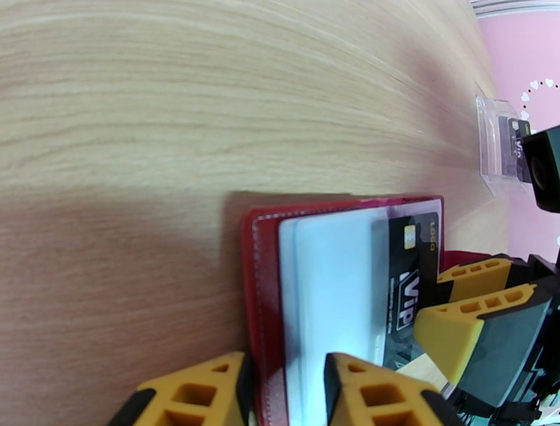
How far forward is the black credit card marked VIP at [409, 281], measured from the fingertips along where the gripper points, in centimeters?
around 4.9 centimeters
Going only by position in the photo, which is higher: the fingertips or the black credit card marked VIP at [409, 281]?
the black credit card marked VIP at [409, 281]
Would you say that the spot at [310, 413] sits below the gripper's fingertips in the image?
yes
